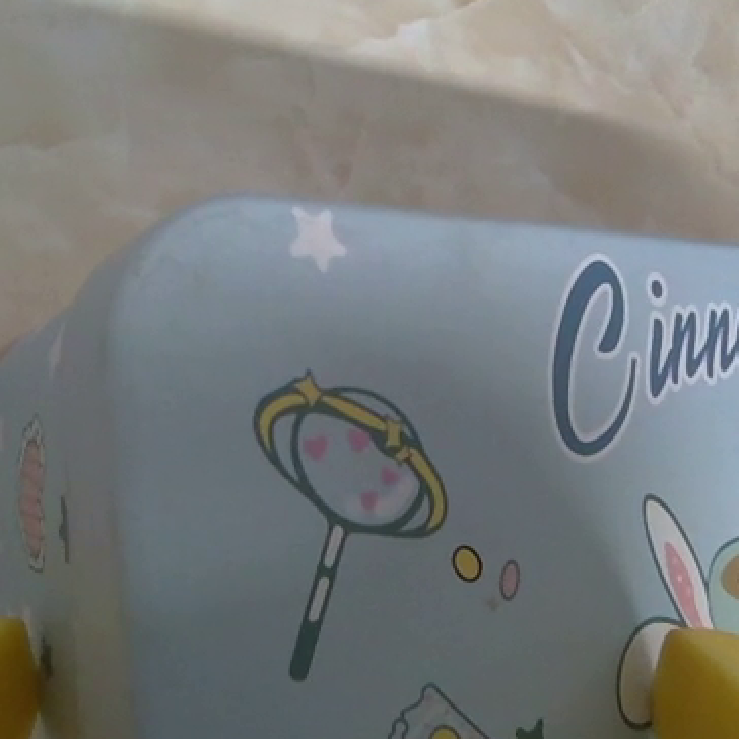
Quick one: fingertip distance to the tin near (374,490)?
0.031m.
